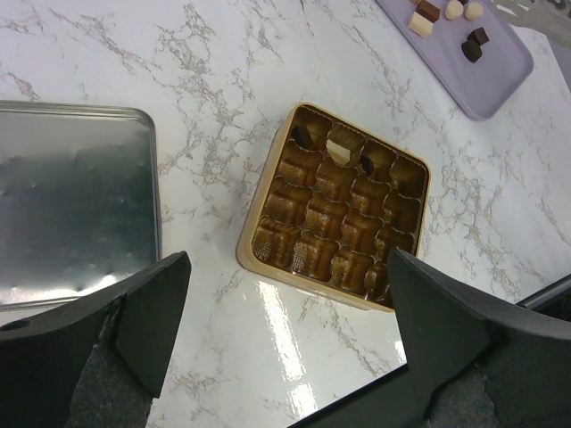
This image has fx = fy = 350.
The silver metal lid at 76,205 sits 12.7 in from the camera.
Point 156,256 sits 13.2 in from the camera.
Point 329,20 sits 18.9 in from the camera.
Point 293,365 sits 14.3 in from the camera.
Point 220,289 sits 13.9 in from the camera.
Point 243,208 sits 15.0 in from the camera.
Between point 329,20 and the silver metal lid at 76,205, the distance is 15.6 in.
